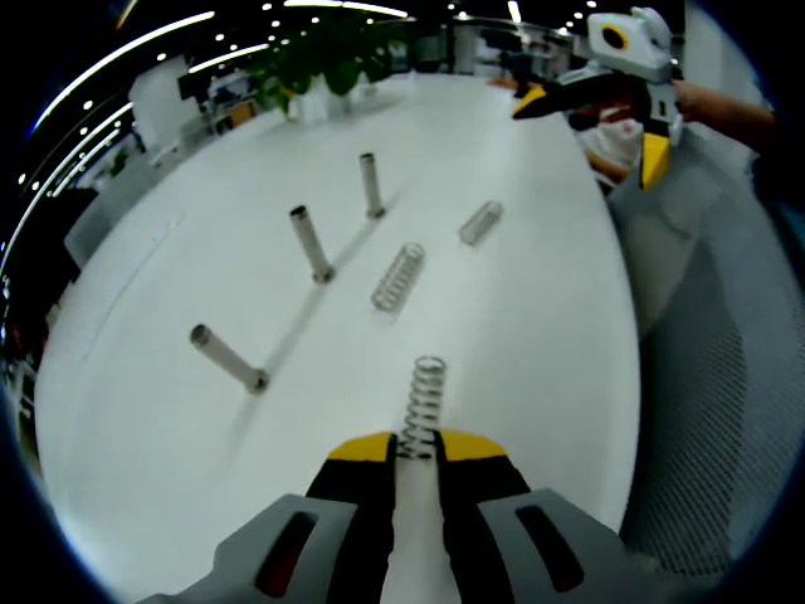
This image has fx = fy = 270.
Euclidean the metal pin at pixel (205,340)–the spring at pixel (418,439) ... 11 cm
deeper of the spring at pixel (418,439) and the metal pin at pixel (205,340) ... the spring
